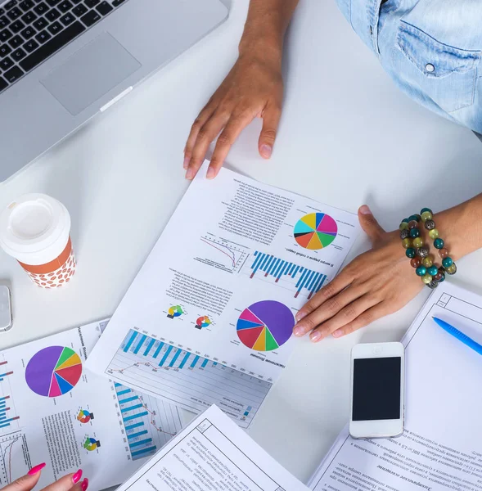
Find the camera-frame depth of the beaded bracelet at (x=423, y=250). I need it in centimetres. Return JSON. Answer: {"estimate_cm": 115.8}
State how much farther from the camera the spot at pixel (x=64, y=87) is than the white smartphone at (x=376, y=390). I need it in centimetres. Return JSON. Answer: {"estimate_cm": 18.9}
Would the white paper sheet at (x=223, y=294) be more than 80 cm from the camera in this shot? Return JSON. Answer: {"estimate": true}
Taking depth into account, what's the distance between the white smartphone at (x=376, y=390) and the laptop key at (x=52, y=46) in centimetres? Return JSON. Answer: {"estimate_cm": 63.2}
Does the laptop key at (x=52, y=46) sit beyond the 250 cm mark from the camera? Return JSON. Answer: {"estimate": false}
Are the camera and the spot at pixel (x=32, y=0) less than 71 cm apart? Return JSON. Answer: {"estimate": false}
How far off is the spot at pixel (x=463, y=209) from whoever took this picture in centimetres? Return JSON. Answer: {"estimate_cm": 116.8}
